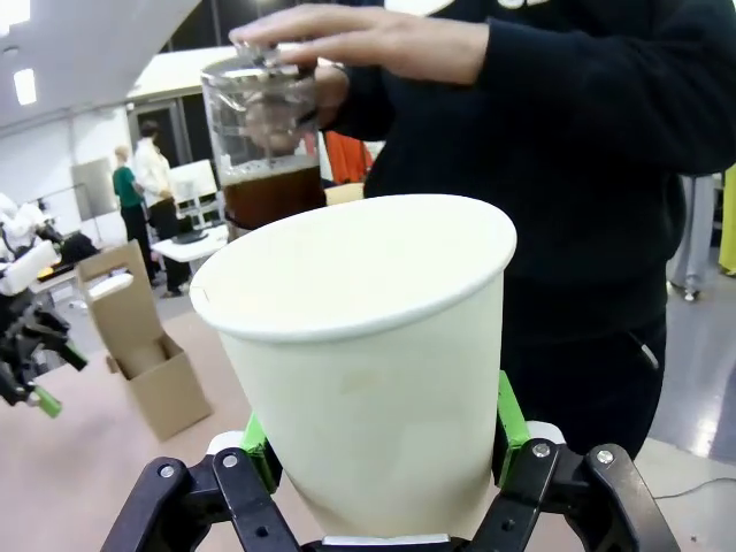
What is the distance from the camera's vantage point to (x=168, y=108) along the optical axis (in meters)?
5.553

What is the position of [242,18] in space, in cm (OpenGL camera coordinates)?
(-189.2, 397.9, -517.5)

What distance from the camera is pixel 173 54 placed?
5.166 meters

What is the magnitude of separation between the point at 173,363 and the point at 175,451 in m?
0.103

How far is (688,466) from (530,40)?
1.550 metres

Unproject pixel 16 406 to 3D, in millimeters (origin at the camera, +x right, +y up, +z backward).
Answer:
(-638, -219, -541)

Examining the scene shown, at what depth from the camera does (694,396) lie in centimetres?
142.3

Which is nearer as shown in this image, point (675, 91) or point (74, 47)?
point (675, 91)

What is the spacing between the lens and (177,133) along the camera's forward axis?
5745mm

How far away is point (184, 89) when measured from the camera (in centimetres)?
546.2

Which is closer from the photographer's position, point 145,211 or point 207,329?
point 207,329

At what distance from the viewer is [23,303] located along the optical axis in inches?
13.99

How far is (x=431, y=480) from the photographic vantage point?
3.65 inches

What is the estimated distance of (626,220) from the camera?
11.70 inches

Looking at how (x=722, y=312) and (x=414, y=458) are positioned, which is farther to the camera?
(x=722, y=312)

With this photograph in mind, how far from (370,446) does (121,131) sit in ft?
21.919

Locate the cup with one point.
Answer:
[368,345]

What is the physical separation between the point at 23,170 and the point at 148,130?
2596mm
